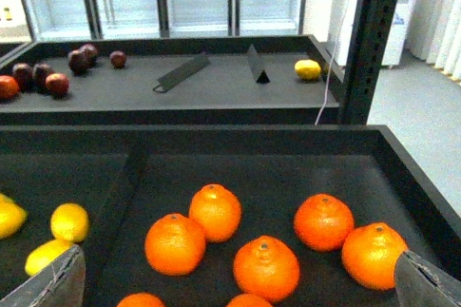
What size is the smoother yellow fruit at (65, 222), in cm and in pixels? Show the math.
Physical size ≈ 6.5 cm
Endpoints: (50, 222), (88, 222)
Size in the image = 88 − 50 = 38 px
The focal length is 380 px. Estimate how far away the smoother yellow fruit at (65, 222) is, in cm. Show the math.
Distance from the camera = focal length × physical size / size in the image = 380 × 6.5 / 38 = 65.0 cm
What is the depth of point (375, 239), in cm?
55.2
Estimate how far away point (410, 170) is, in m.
0.755
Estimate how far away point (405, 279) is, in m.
0.095
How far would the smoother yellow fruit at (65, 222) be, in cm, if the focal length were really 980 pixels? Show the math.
Distance from the camera = focal length × physical size / size in the image = 980 × 6.5 / 38 = 167.6 cm
